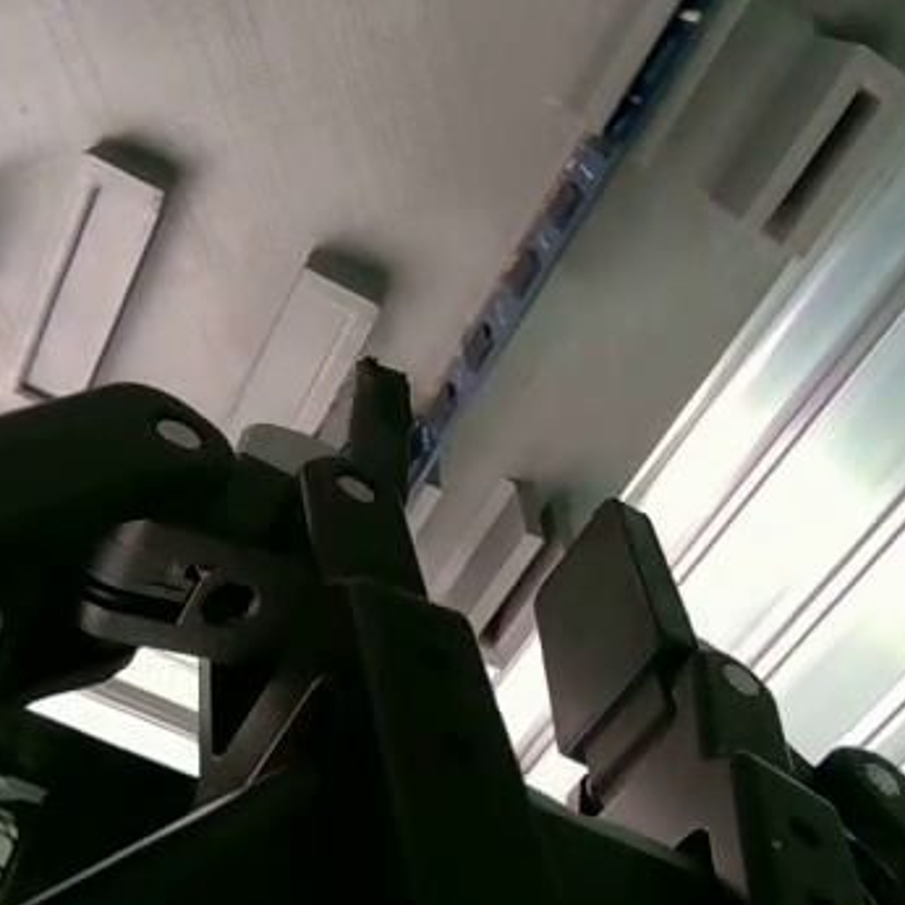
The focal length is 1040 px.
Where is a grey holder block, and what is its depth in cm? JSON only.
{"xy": [116, 200], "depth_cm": 20.1}
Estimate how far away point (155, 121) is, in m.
0.203
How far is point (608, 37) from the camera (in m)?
0.195
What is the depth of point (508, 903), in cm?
7.2
